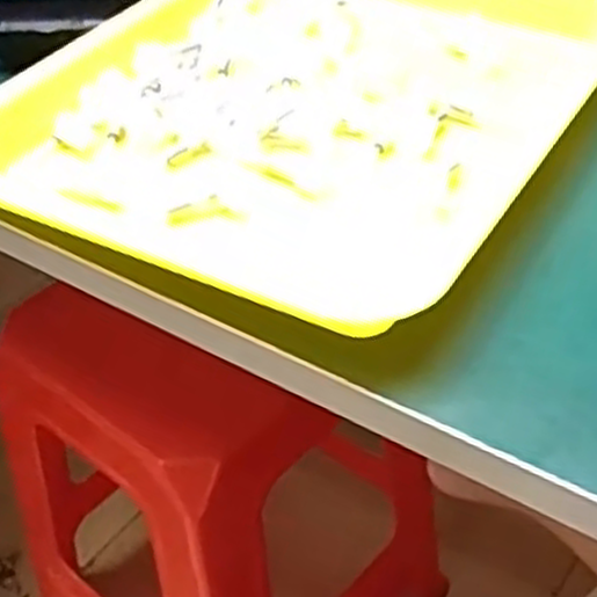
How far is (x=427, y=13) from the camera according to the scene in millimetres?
559

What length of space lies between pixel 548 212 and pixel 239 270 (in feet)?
0.468

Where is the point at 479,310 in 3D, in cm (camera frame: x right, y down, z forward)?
(7.3, 0.5, 36.7)

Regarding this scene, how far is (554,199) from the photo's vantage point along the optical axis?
0.421 meters

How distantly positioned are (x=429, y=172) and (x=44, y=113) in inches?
7.80

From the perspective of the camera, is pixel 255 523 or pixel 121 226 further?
pixel 255 523

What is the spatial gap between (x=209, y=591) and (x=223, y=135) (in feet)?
1.332

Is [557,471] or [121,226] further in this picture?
[121,226]

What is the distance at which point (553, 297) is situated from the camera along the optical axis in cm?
37.3

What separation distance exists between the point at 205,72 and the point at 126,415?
364mm

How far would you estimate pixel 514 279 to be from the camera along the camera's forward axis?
1.249 ft

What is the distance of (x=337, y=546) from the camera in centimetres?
102.0

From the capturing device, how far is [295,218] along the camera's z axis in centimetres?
42.1

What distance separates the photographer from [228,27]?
54.9 cm

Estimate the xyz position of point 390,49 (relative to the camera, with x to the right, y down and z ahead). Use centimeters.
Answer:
(5.4, -14.6, 53.8)

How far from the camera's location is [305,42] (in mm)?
550

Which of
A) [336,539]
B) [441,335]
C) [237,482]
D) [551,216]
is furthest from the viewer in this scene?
[336,539]

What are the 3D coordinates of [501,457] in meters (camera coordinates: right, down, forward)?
(0.070, 0.055, 0.313)

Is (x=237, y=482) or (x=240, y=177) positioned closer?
(x=240, y=177)

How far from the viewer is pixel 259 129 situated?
46.1 cm

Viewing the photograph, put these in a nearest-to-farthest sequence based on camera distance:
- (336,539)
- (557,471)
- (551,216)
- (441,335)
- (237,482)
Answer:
1. (557,471)
2. (441,335)
3. (551,216)
4. (237,482)
5. (336,539)

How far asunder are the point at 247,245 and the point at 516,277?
11.9 cm
